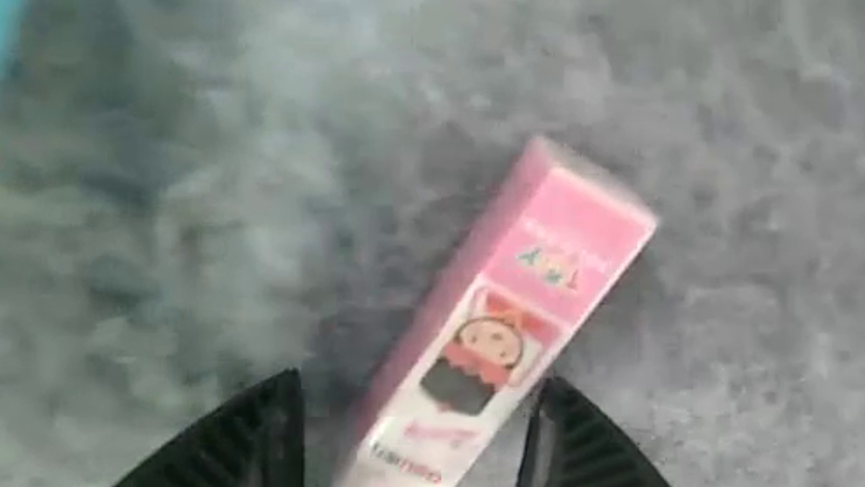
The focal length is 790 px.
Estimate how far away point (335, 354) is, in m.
0.128
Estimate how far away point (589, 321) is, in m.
0.127
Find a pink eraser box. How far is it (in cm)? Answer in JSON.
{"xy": [561, 232], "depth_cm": 10.4}
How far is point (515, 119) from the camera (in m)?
0.115
